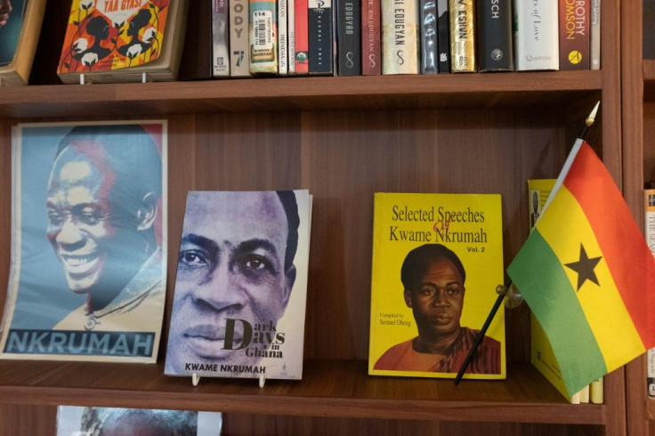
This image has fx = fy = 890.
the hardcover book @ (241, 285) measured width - 0.15 m
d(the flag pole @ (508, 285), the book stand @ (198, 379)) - 0.36 m
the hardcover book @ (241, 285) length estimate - 0.21 m
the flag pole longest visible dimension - 0.35 m
